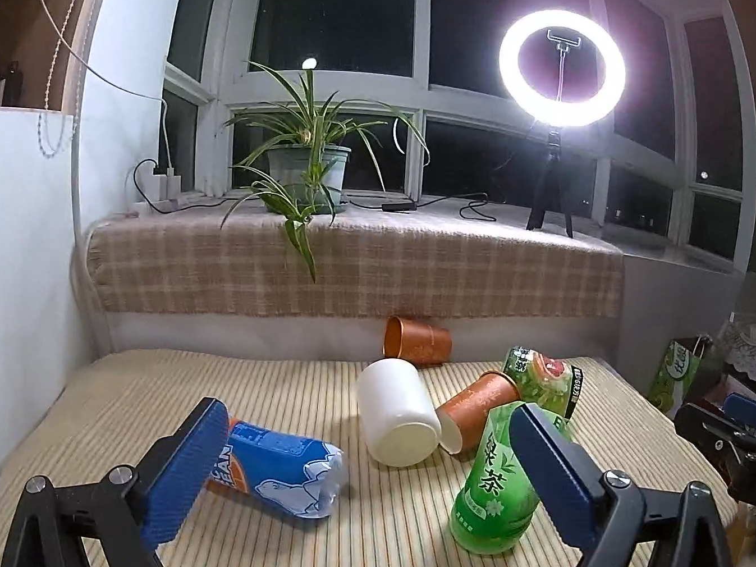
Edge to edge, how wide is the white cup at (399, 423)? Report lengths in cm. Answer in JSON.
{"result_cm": 6.8}
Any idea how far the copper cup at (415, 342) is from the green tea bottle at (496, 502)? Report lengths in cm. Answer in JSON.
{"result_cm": 28.9}
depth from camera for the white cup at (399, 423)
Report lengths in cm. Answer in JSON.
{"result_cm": 28.6}
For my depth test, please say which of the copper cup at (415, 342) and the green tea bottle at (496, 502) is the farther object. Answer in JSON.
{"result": "copper cup"}
